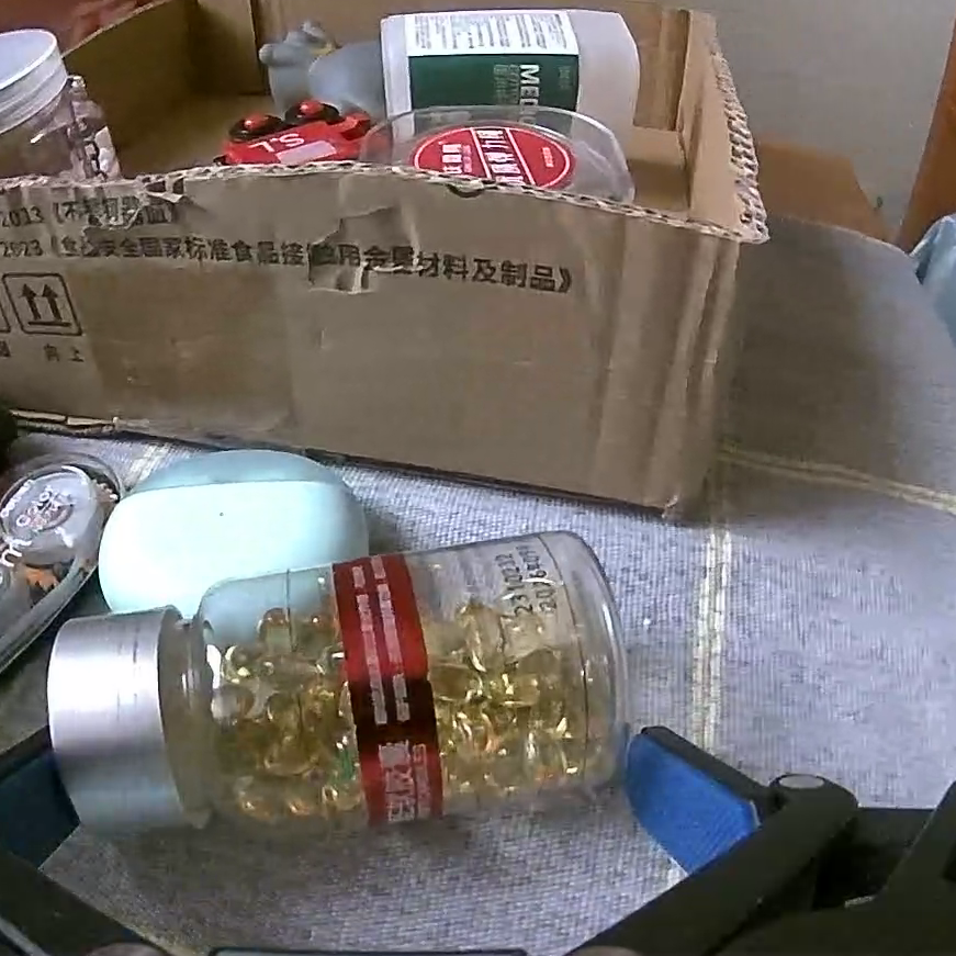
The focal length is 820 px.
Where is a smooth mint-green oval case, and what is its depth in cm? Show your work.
Position in the image: (231, 520)
Opposite edges: (98, 567), (345, 481)
Apparent size = sqrt((345 - 98)^2 + (567 - 481)^2) = 262 px
Real size ≈ 5.7 cm
Distance from the camera = focal length * real size / apparent size = 820 * 5.7 / 262 = 17.8 cm
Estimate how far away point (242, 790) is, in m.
0.113
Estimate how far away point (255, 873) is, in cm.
14.3
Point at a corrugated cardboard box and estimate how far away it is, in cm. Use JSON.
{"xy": [288, 334], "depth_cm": 17.5}
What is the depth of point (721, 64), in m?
0.216
